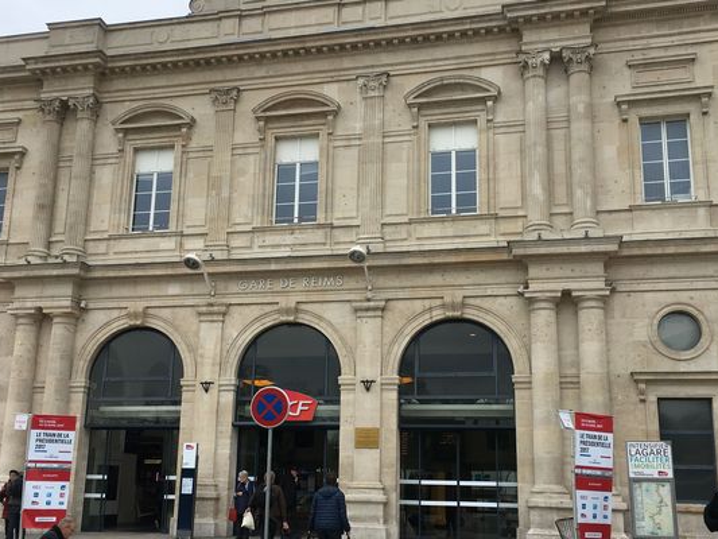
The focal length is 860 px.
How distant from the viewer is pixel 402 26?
21263mm

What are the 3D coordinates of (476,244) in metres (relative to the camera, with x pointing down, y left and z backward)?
(-0.57, -2.69, -19.76)

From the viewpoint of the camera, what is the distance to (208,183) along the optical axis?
72.3 feet

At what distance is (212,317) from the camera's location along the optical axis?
20977 millimetres

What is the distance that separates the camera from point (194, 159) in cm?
2235

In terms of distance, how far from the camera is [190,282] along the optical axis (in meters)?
21.4

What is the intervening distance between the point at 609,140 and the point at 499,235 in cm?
335

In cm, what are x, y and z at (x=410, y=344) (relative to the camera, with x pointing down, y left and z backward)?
(174, -119, -1995)

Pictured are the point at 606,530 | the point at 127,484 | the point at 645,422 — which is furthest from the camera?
the point at 127,484

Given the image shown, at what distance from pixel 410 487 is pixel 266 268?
241 inches

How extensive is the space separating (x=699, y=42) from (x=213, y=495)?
15.3 m

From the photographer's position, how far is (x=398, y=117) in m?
21.3

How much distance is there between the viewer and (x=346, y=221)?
2091 centimetres

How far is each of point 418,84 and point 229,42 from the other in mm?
5158

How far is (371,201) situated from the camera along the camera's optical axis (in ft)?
68.0

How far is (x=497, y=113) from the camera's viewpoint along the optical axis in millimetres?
20648

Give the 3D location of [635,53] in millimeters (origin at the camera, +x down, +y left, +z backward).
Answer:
(-5058, -6460, -20094)

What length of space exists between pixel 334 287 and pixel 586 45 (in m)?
8.17

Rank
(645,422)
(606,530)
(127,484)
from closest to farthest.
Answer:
(606,530), (645,422), (127,484)

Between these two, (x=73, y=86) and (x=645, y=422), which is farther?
(x=73, y=86)

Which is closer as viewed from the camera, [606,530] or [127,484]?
[606,530]

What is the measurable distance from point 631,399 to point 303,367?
7471 millimetres

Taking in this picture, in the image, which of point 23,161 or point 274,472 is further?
point 23,161
